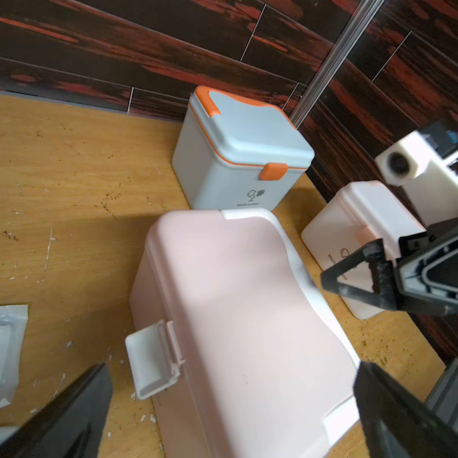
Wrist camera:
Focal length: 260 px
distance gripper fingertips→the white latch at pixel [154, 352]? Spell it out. thirteen centimetres
